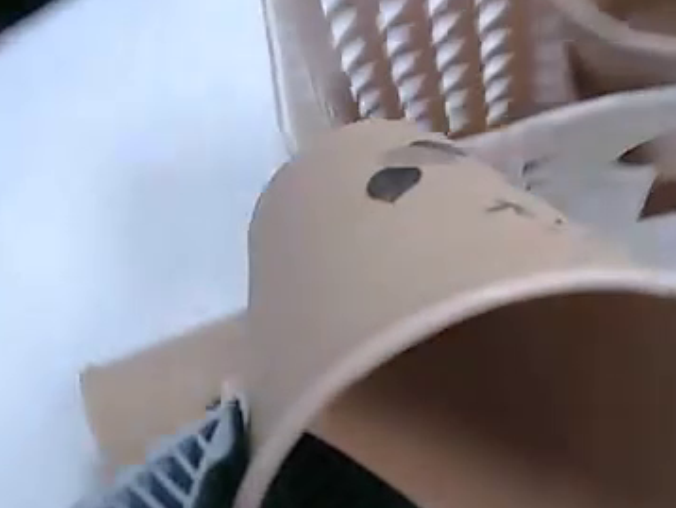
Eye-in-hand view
farther from camera (pixel (133,138) vs pixel (671,174)):
pixel (133,138)
depth of the basket at (429,17) (cm):
28.3
depth diff pixel (148,38) - pixel (523,93) (cm):
11.0
pixel (97,471) depth estimate (cm):
37.3
pixel (80,433) z distance from camera (cm):
38.0
